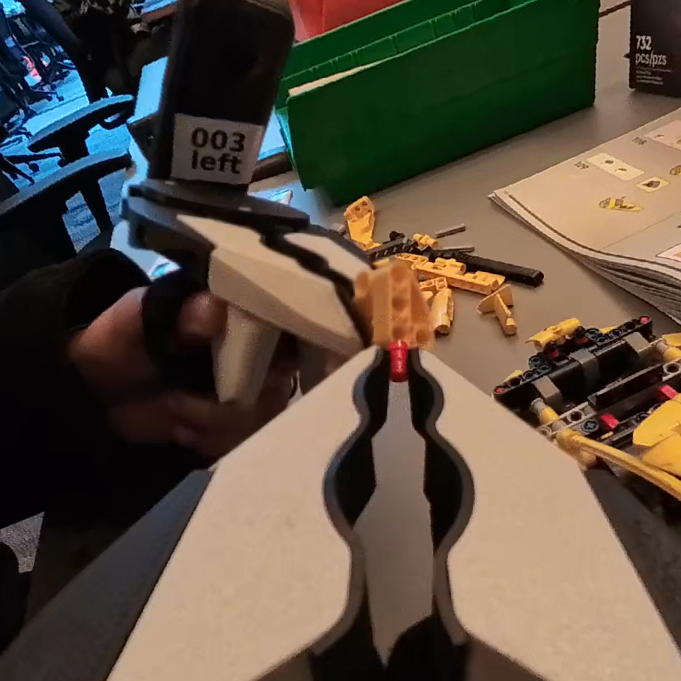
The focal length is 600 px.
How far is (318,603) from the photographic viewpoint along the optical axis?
0.233ft

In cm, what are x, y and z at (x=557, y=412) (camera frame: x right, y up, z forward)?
(10.1, -3.5, 26.4)

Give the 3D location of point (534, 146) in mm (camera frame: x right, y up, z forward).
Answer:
(177, 167, 549)

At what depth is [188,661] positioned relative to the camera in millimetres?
65

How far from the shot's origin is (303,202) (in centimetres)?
62.9

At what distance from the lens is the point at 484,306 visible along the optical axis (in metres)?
0.372

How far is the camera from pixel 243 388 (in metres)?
0.218

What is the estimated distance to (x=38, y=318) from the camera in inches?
12.14

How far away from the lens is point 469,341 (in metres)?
0.360

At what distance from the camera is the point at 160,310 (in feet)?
0.763

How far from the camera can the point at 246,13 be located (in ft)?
0.857
